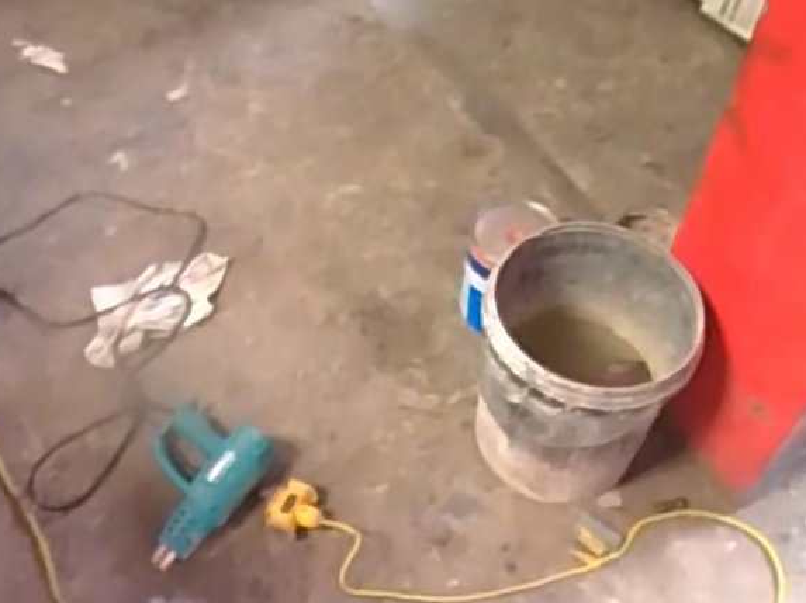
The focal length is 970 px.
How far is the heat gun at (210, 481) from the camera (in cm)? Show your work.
Edges: (252, 426), (154, 564)
Real size ≈ 26.6 cm
Size in the image = √((252 - 154)² + (564 - 426)²) = 169 px
Distance from the camera = focal length · real size / size in the image = 970 · 26.6 / 169 = 152.7 cm
